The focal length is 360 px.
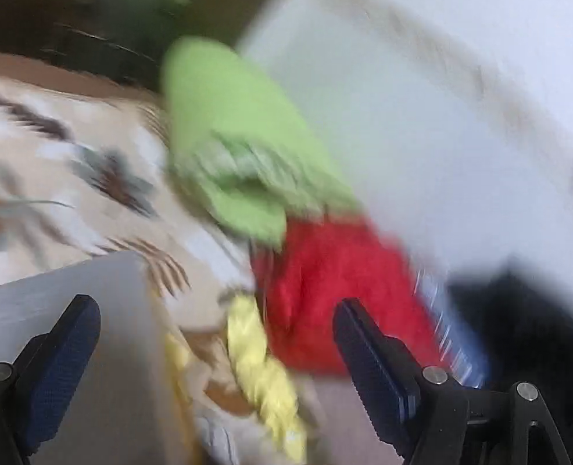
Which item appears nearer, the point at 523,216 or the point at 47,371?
the point at 47,371

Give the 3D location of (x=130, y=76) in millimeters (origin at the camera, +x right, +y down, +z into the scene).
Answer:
(-450, -469, 918)

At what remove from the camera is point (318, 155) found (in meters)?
0.563

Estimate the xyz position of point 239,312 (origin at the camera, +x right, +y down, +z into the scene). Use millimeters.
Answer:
(-58, 101, 441)

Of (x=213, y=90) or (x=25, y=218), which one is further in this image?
(x=213, y=90)

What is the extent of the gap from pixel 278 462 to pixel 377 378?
0.325 m

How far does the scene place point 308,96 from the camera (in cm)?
91.0

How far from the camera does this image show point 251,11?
963mm

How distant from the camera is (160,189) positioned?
49.1cm

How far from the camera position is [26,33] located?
634 mm

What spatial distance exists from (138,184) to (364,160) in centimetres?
53.0

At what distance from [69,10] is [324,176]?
2.567 feet

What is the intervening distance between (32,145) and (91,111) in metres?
0.155

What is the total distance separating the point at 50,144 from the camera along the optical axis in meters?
0.378

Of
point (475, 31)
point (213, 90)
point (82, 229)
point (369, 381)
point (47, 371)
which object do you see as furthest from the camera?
point (475, 31)

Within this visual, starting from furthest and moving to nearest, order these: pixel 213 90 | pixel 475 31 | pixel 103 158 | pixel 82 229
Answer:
pixel 475 31 → pixel 213 90 → pixel 103 158 → pixel 82 229

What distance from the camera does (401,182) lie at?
2.472ft

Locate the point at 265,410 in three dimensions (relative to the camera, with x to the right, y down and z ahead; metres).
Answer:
(-0.016, 0.199, 0.364)

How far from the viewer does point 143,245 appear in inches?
15.78

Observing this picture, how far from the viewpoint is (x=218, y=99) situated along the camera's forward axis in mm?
497

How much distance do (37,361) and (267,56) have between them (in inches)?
42.92

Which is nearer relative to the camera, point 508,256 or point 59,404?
point 59,404

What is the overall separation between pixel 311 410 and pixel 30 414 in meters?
0.397
